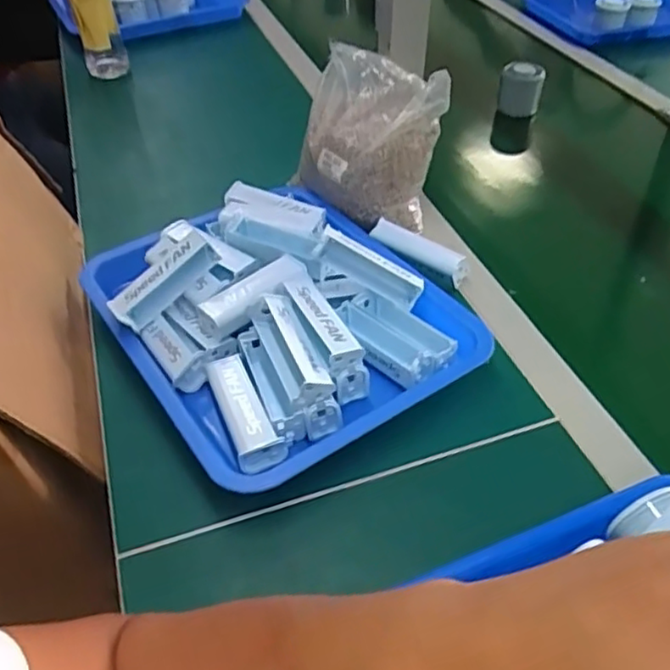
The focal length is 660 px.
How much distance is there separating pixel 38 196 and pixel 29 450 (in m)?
0.284

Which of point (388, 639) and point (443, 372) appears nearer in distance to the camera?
point (388, 639)

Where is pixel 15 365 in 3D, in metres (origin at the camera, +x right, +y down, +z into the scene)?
(-0.221, 0.021, 0.454)

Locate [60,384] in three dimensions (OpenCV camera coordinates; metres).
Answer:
(-0.220, 0.040, 0.527)

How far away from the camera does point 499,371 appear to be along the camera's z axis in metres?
0.538

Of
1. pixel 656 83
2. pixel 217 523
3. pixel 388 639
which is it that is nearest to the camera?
pixel 388 639

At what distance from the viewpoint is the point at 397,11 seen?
669 millimetres

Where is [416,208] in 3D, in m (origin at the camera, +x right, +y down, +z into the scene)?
(0.086, -0.134, 0.692)

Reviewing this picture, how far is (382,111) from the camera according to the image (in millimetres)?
669

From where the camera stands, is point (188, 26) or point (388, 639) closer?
point (388, 639)

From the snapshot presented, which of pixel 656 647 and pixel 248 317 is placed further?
pixel 248 317

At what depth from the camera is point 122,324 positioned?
1.819 feet

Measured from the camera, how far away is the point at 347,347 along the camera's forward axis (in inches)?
20.18

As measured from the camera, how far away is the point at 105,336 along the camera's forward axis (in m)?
0.617

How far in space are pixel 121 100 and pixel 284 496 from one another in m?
0.841

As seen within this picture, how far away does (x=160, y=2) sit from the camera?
1.174 metres

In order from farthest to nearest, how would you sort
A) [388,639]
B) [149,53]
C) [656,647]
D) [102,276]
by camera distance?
1. [149,53]
2. [102,276]
3. [388,639]
4. [656,647]

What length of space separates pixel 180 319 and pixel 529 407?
0.308 meters

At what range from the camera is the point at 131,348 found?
21.75 inches

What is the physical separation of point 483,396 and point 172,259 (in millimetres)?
285

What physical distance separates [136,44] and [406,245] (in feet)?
2.544

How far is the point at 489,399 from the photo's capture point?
52.6cm

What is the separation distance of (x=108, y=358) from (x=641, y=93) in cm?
127.6
